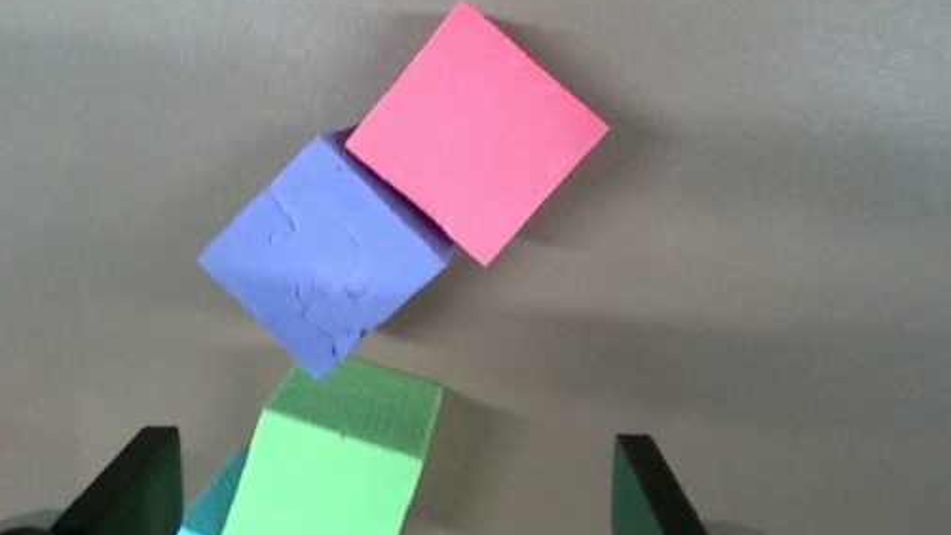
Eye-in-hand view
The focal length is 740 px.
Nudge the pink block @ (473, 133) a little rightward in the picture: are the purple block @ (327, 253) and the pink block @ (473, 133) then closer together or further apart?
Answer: further apart
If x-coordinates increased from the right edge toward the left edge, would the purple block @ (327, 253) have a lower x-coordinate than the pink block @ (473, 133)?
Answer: no
